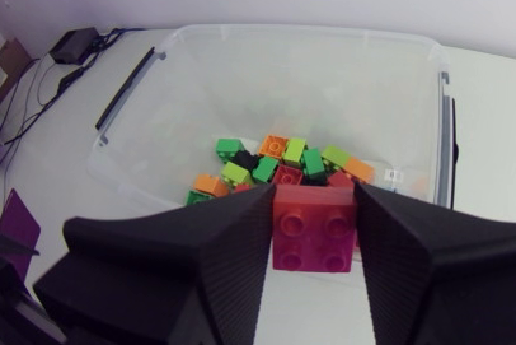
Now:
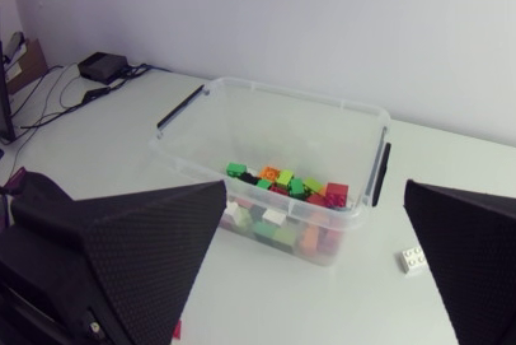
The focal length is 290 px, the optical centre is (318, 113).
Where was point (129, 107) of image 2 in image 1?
[103, 85]
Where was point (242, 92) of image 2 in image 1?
[211, 40]
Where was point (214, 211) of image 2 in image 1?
on the gripper
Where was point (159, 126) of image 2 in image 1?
[99, 127]
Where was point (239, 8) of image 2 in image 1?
out of view
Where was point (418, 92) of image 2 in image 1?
[454, 3]
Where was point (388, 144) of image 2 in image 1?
[451, 100]
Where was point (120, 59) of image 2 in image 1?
[88, 32]
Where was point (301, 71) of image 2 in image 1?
out of view
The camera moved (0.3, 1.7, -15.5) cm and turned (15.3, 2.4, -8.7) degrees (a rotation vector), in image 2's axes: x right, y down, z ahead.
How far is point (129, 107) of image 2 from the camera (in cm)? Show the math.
In image 1: (103, 85)
Lens distortion: too large to triangulate
Depth ≈ 69.6 cm
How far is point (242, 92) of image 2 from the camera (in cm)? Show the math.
In image 1: (211, 40)
Lens distortion: too large to triangulate
Depth ≈ 44.8 cm
